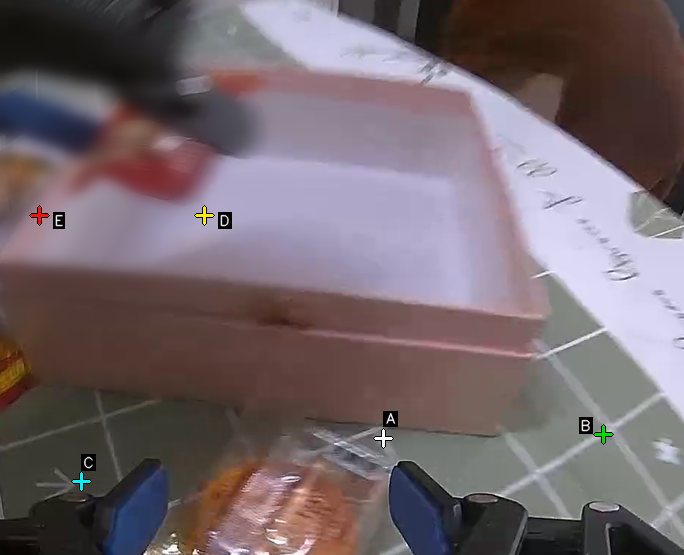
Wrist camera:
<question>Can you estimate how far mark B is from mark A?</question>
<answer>Close to 10.4 cm.</answer>
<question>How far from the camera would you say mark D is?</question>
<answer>Estimated at 30.7 cm.</answer>
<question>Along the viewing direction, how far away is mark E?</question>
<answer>That's 19.8 cm.</answer>
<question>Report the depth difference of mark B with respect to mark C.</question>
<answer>By about 4.3 cm.</answer>
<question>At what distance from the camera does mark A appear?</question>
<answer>Approximately 21.2 cm.</answer>
